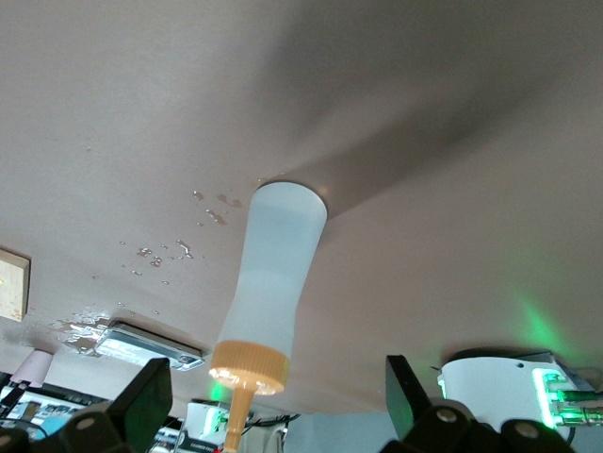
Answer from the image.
Q: From fingertips to the sauce bottle located at [273, 283], what's the distance, in inches?
A: Approximately 4.1 inches.
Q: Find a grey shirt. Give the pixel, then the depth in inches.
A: This photo doesn't show any grey shirt.
